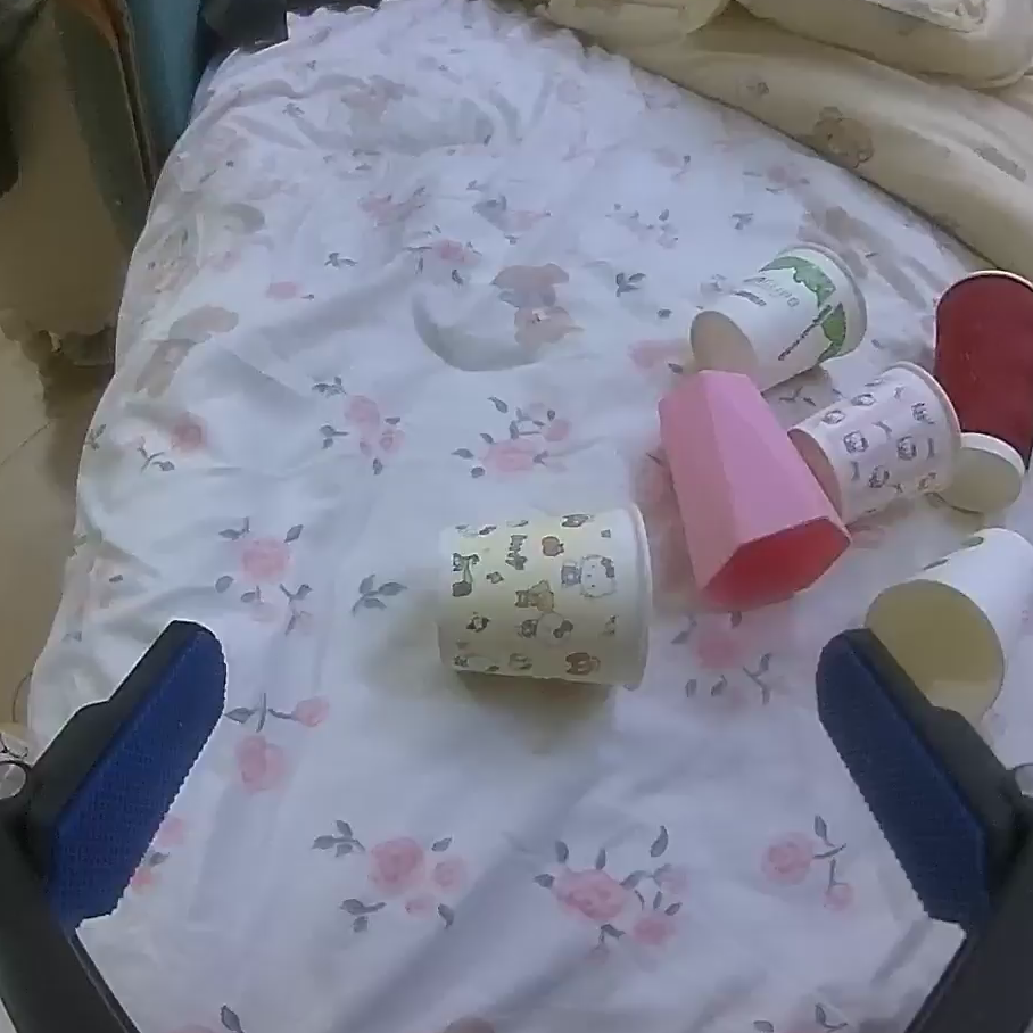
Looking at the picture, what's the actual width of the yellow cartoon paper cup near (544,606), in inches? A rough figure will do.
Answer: The yellow cartoon paper cup near (544,606): about 3 in.
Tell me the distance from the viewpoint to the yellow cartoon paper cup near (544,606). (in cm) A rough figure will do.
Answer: The camera is 23 cm from the yellow cartoon paper cup near (544,606).
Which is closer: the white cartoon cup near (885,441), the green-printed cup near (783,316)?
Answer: The white cartoon cup is closer to the camera.
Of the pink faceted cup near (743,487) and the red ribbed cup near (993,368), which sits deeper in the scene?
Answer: The red ribbed cup sits farther back.
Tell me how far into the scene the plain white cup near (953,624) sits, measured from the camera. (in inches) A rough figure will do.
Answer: Somewhere near 9 in.
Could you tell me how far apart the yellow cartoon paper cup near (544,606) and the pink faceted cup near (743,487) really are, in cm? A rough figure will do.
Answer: About 10 cm apart.
